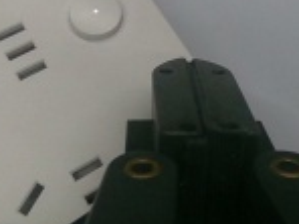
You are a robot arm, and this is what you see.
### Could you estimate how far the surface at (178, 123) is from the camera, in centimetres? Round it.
8

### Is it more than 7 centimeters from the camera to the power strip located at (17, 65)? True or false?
true

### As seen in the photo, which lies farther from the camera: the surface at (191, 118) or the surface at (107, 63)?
surface at (107, 63)

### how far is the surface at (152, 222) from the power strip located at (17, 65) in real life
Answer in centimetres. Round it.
7

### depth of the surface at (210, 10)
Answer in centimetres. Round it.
16

